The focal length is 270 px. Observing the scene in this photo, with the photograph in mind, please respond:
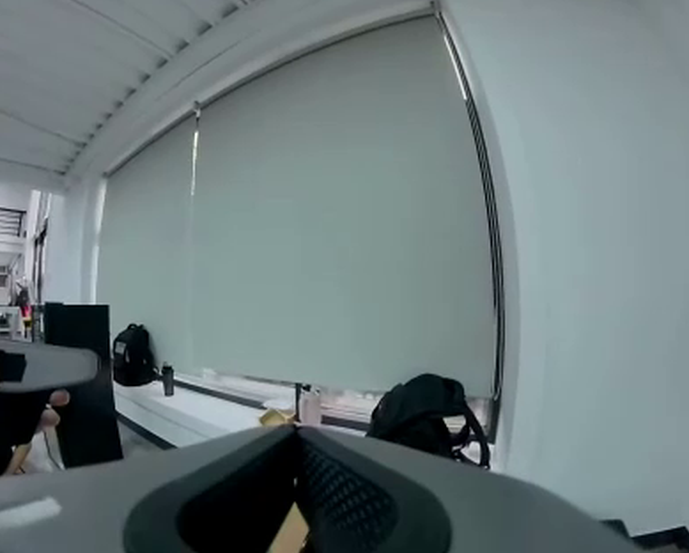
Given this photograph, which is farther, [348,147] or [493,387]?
[348,147]

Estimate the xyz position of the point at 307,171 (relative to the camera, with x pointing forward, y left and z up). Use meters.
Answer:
(1.323, 0.179, 0.541)

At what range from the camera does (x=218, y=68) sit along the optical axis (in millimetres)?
1463

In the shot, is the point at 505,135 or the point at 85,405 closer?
the point at 505,135

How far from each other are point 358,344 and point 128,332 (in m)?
1.852

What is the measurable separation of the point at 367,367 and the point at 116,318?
2.412 metres

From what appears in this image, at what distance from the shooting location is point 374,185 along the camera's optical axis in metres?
1.200

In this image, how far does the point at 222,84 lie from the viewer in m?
1.559

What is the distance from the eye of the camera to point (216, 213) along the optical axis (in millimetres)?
1529

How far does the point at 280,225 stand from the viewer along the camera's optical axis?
1353mm

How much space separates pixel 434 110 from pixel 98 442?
2516mm

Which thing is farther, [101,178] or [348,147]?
[101,178]

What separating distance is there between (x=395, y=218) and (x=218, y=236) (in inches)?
40.91

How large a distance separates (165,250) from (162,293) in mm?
323

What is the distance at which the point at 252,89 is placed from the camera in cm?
151.6

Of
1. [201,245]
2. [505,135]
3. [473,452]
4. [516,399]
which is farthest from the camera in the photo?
[201,245]

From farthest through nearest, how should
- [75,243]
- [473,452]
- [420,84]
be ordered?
1. [75,243]
2. [420,84]
3. [473,452]

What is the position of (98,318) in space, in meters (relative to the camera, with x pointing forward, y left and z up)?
(1.141, 1.409, -0.219)

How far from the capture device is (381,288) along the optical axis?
115.6cm

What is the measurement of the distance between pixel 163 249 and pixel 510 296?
211.1 cm

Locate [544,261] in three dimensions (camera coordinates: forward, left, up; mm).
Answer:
(768, -631, 56)

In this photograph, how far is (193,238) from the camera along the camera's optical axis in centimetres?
158.9

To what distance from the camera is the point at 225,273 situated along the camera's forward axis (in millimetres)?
1467
